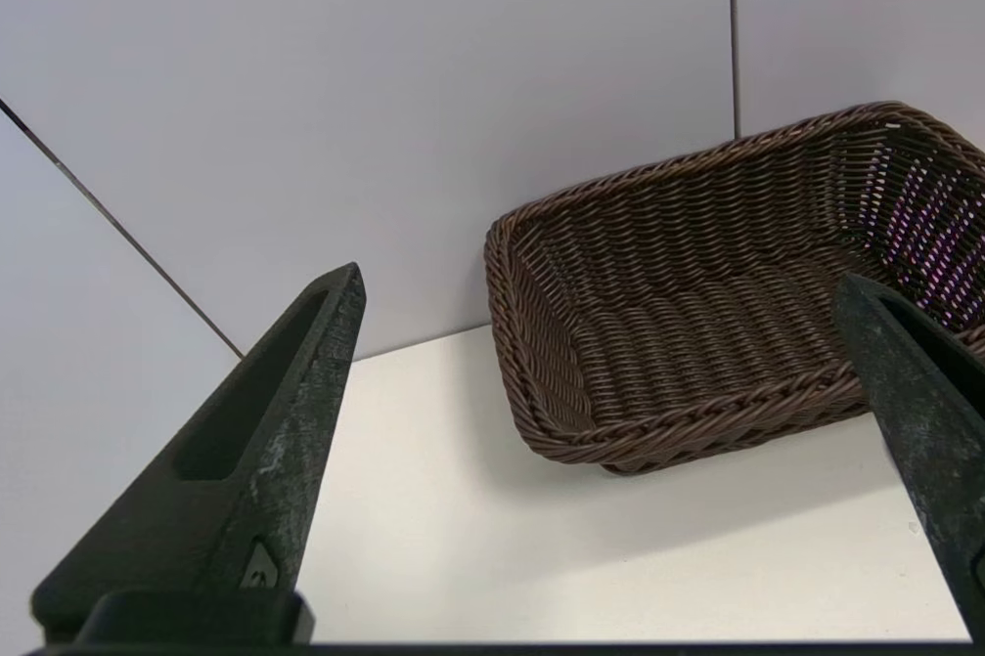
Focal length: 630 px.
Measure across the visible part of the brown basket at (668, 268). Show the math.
Physical span ≈ 18.7 cm
Edges: (749, 138), (829, 421)
Span in pixels = √((829 − 749)² + (421 − 138)²) = 294 px
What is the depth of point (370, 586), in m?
0.387
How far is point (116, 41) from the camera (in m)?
0.328
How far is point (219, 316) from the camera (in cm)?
46.9
